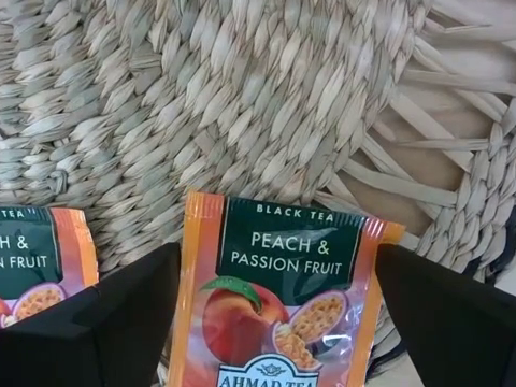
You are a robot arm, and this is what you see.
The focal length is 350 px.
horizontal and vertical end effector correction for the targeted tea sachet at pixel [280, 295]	left: 0.001 m, down: 0.008 m
